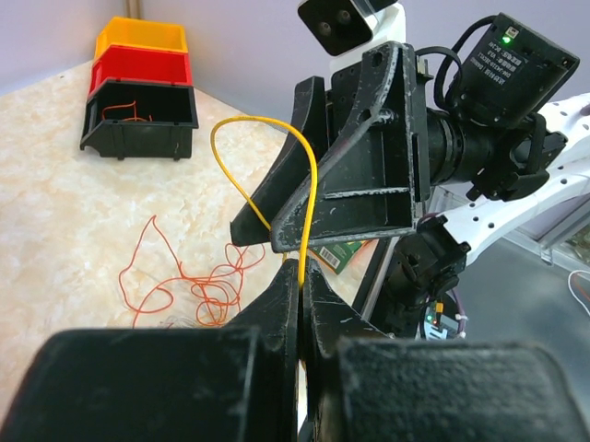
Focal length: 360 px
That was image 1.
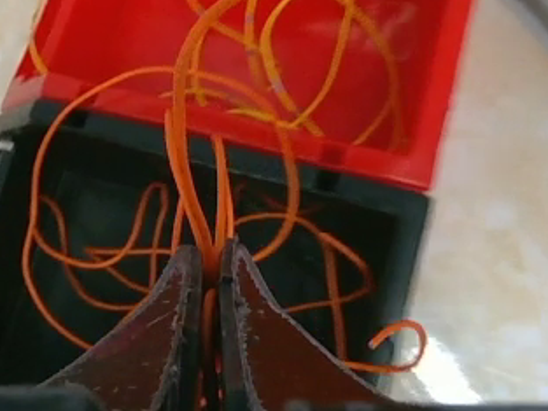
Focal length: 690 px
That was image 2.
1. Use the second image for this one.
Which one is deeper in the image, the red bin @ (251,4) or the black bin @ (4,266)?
the red bin
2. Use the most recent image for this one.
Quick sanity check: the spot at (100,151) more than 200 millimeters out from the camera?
yes
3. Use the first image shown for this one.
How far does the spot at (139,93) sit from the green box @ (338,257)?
roughly 448 millimeters
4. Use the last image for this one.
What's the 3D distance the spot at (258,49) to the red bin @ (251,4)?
roughly 23 millimeters
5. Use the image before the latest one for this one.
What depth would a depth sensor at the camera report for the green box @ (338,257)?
roughly 544 millimeters
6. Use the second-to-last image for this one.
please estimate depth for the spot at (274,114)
roughly 825 millimeters
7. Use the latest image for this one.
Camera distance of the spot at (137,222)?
roughly 301 millimeters
